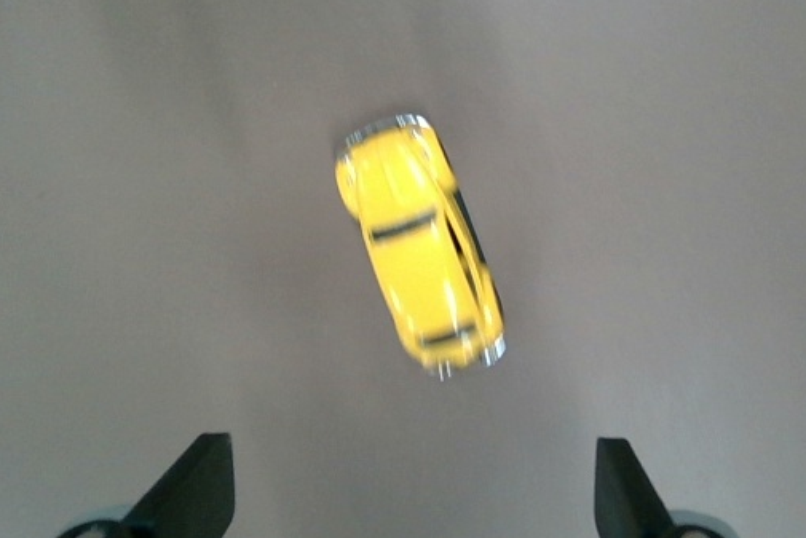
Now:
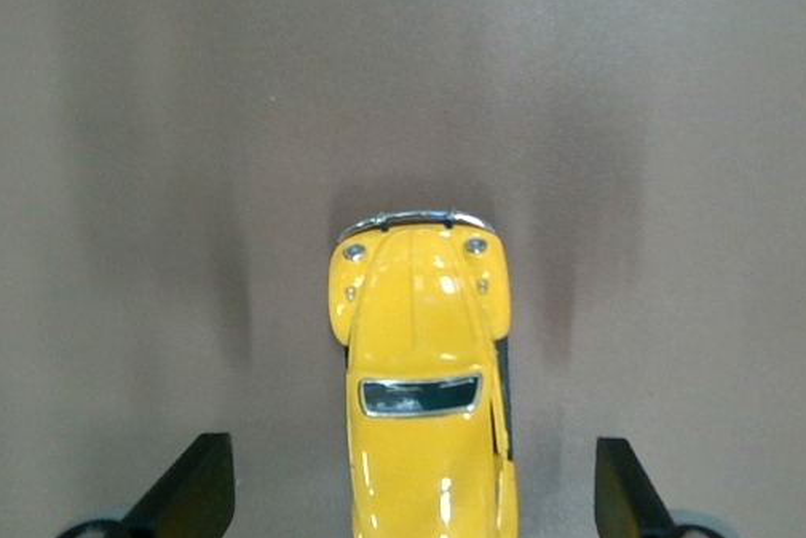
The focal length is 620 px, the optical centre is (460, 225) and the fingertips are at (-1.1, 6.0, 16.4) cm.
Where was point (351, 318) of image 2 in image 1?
[355, 198]
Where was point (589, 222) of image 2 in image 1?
[479, 95]
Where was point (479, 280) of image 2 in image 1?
[422, 153]
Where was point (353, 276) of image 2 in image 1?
[349, 174]
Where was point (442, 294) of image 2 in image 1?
[403, 168]
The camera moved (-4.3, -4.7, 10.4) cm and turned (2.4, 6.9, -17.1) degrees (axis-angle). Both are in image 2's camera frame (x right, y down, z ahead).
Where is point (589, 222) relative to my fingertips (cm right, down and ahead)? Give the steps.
In image 1: (479, 95)
Lens distortion: small
Corrected for the turn = (479, 95) rotated by (-2.4, -6.9, 17.1) degrees = (439, 122)
Parallax in x = 439 − 589 = -150 px
Pixels from centre = 439 − 460 = -21 px
Depth = (focal length × move right − pixels from centre × move ahead) ÷ parallax = (620 × (-4.3) − (-21) × 10.4) ÷ (-150) = (-2666 − (-218.4)) ÷ (-150) = -2447.6 ÷ (-150) = 16.3 cm
Right of the camera = (x − centre x) × depth ÷ focal length = (589 − 460) × 16.3 ÷ 620 = 3.4 cm
Down from the camera = (y − centre y) × depth ÷ focal length = (222 − 225) × 16.3 ÷ 620 = -0.1 cm
From the fingertips = (right, down, depth) − fingertips = (3.4, -0.1, 16.3) − (-1.1, 6.0, 16.4) = (4.5, -6.1, -0.1) cm
Is that point where the fingertips would close? no
